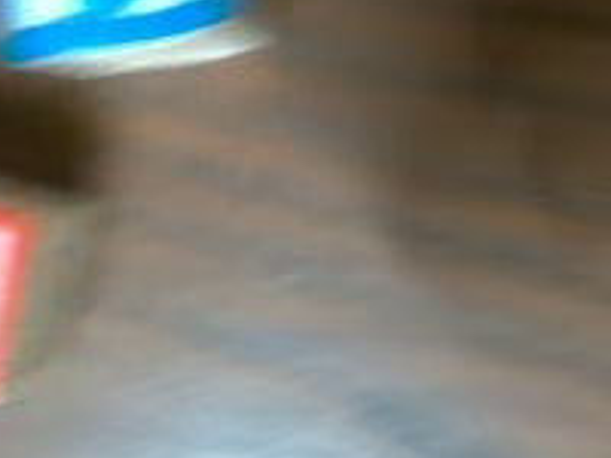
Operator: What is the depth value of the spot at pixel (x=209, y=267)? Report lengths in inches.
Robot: 6.6in.
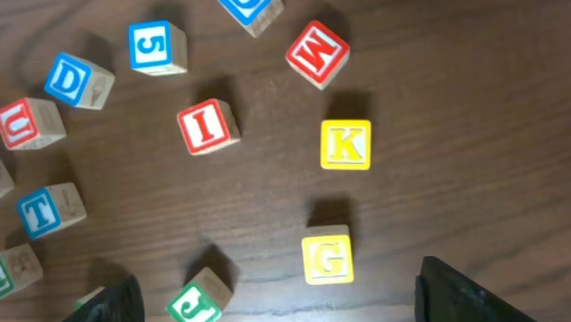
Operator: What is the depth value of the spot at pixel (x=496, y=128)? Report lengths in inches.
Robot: 10.2in.
